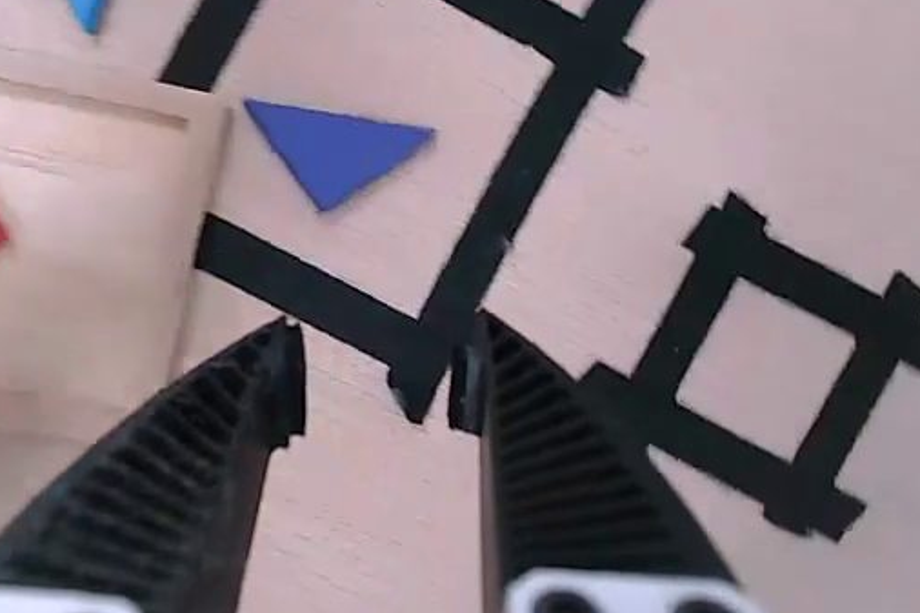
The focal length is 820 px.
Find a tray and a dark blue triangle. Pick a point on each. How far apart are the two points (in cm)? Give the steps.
Tray: at (88, 222), depth ~ 27.7 cm
Dark blue triangle: at (331, 148), depth ~ 27.8 cm
Offset across the image ~ 8.5 cm
Depth offset = 27.8 - 27.7 = 0.1 cm
Total distance = sqrt(offset across the image**2 + depth offset**2) = sqrt(8.5**2 + 0.1**2) = 8.5 cm
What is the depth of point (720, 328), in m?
0.303
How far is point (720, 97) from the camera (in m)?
0.299
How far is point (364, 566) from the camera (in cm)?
29.2
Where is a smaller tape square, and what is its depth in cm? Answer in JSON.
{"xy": [795, 370], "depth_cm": 30.6}
